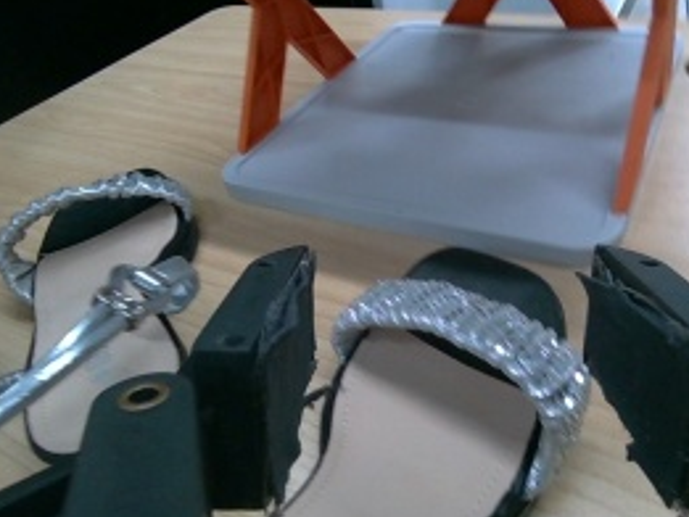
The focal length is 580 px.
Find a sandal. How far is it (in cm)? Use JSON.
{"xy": [460, 391], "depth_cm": 20.7}
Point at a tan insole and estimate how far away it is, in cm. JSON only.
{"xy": [434, 423], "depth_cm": 20.1}
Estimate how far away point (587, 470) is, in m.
0.194
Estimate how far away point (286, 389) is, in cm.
8.3
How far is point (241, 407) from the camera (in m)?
0.071
